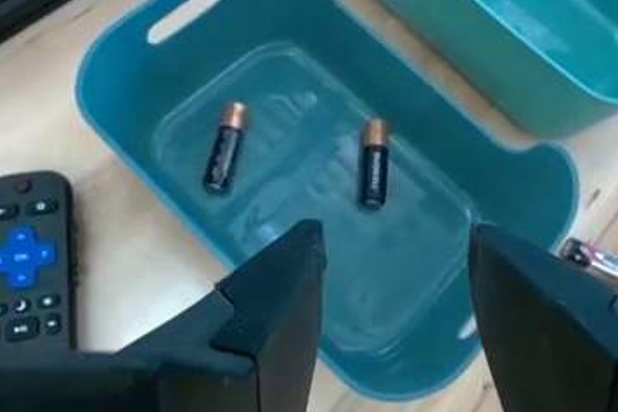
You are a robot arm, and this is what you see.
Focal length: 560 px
How far is the fingertip position from the black remote (mm)? Roughly 220 mm.
How far should the hand move laterally to line up with the blue bin at pixel (277, 52) (mm)? For the blue bin at pixel (277, 52): 54 mm to the left.
how far is the blue bin at pixel (277, 52) in front of gripper along the direction its pointing
Report lengths in mm. 238 mm or so.
